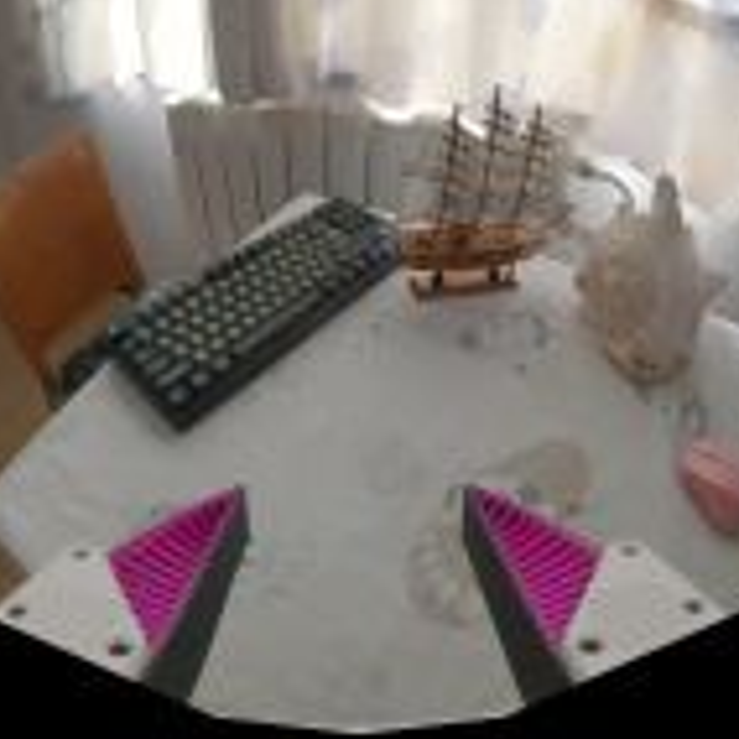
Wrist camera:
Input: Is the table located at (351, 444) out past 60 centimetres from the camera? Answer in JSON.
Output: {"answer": false}
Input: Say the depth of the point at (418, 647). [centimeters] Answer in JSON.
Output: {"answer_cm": 26.3}
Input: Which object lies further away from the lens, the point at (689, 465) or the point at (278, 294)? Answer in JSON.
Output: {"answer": "point at (278, 294)"}
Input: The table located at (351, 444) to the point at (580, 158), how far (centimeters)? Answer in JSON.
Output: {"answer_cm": 59.5}
